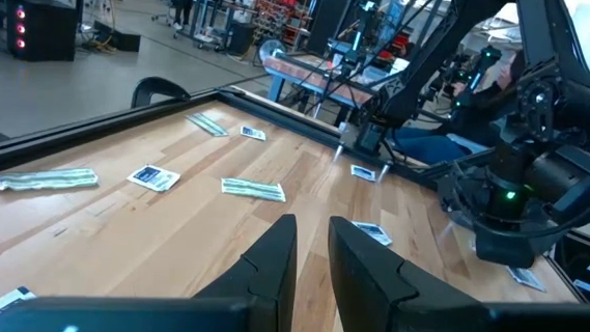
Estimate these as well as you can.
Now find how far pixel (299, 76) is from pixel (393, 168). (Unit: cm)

About 60.1 centimeters

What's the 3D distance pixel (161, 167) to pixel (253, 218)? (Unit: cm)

About 14.6 centimeters

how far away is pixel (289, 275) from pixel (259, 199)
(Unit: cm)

About 38.7 centimeters

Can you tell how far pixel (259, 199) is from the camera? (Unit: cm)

About 45.5 centimeters

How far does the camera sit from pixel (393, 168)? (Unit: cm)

About 75.8 centimeters

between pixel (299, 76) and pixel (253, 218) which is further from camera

Pixel (299, 76)

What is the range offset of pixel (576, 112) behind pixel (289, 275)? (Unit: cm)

About 29.6 centimeters

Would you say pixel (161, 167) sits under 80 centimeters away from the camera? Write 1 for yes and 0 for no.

1

